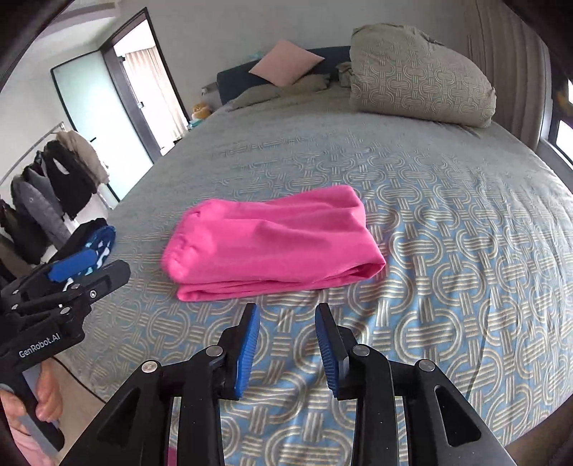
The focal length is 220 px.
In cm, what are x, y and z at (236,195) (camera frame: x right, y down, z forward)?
(-12.2, -13.2, 50.1)

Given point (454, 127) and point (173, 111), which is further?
point (173, 111)

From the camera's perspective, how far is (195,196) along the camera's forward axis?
55.0 cm

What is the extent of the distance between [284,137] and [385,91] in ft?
1.526

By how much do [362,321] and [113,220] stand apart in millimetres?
868

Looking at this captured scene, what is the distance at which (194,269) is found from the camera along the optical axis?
0.308 metres

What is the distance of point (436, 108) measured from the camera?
59.9cm

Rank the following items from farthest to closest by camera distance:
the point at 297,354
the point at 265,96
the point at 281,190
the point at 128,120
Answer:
the point at 128,120
the point at 265,96
the point at 281,190
the point at 297,354

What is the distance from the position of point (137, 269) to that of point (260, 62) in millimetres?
1770

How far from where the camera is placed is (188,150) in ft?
2.870

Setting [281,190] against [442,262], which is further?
[281,190]

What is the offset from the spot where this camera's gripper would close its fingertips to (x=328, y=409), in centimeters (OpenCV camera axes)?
(4.3, 13.4, 6.3)

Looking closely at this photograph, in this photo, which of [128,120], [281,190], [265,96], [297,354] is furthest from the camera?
[128,120]

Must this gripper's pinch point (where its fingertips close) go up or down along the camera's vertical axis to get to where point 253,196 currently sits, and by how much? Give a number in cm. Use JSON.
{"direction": "up", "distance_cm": 15.8}

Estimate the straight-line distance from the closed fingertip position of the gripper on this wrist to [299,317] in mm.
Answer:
154

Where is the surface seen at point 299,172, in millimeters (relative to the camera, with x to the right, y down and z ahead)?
(27, -189, 507)

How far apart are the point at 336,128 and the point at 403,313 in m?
0.650

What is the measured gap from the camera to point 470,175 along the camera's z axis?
0.383 metres

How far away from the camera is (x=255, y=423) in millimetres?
193

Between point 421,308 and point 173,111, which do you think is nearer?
point 421,308

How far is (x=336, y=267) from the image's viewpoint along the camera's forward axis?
27.3 centimetres

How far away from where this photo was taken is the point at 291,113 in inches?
34.71

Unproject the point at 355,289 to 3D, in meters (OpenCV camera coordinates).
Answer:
(0.091, 0.052, 0.285)

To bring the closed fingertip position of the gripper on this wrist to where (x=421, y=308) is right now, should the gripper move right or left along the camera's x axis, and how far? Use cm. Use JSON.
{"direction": "right", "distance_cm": 17.2}

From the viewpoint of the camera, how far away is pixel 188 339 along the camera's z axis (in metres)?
0.279

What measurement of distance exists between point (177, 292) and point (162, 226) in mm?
247

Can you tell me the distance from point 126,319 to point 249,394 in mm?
286
